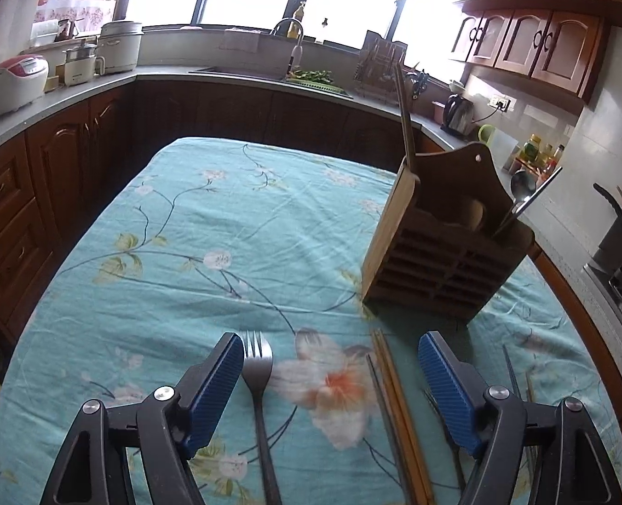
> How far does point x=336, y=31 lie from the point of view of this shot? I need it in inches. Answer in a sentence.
The depth of point x=336, y=31 is 55.2 inches.
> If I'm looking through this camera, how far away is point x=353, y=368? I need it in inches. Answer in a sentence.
The estimated depth of point x=353, y=368 from the camera is 8.8 inches.
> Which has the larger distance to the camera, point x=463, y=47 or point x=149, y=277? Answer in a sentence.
Between point x=463, y=47 and point x=149, y=277, the more distant from the lens is point x=463, y=47.
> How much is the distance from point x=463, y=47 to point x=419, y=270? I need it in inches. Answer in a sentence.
The Euclidean distance from point x=463, y=47 to point x=419, y=270 measures 70.2 inches.
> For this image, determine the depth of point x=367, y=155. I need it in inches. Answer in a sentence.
Seen from the camera, point x=367, y=155 lies at a depth of 50.6 inches.
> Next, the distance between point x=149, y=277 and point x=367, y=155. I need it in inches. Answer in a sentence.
The segment joining point x=149, y=277 and point x=367, y=155 has a length of 48.4 inches.
